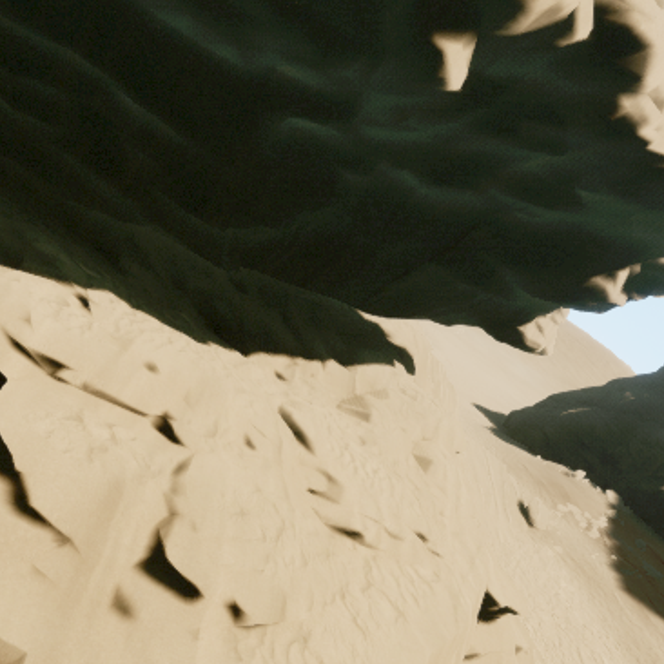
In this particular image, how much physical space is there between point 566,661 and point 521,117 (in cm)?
2012

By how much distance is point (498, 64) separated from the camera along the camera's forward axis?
862cm

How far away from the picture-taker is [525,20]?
6.85 m

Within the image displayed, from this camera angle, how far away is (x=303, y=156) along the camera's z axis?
10.9 m

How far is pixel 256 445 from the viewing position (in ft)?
31.3

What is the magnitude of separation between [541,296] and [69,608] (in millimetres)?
13344

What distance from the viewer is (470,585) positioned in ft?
33.8

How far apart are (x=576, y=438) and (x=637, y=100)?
44453 mm

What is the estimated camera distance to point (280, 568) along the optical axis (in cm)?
718

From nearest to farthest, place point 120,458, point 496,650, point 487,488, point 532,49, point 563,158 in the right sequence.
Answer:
point 120,458 → point 532,49 → point 563,158 → point 496,650 → point 487,488

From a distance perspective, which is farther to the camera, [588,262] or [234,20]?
[588,262]

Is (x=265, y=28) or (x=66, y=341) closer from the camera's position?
(x=265, y=28)

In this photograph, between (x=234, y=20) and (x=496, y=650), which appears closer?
(x=234, y=20)

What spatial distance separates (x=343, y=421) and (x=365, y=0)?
8.28 m

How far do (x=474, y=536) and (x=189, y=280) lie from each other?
9.31 metres

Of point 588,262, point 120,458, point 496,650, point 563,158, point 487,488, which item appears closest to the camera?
point 120,458

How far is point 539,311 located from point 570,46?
10530 millimetres

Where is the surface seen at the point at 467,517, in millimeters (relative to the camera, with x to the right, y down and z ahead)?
(3069, 4234, 12548)

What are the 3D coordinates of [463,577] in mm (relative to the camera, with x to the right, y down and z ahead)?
(2507, 4687, 10402)

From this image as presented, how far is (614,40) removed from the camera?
7.88 m

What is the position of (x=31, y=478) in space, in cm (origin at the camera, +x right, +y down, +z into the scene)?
(-318, 159, 619)

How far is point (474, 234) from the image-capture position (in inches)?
554

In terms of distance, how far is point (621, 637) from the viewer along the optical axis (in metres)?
24.6
